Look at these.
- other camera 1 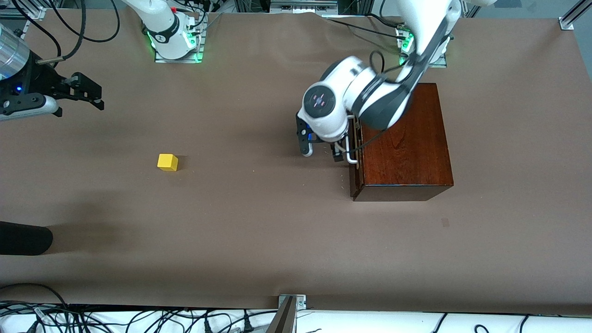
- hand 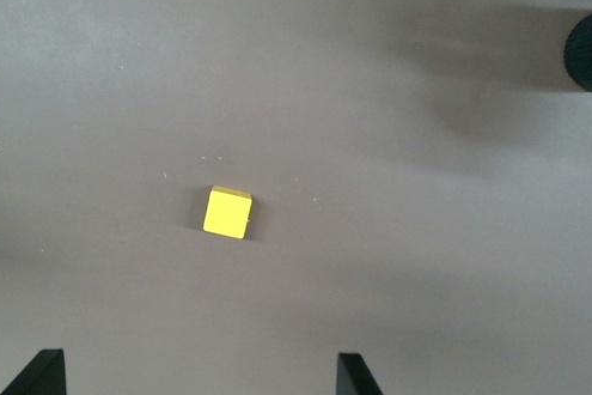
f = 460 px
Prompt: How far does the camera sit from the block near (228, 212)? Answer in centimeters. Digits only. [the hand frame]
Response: 56.3

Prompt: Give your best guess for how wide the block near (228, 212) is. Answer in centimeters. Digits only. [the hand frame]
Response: 5.5

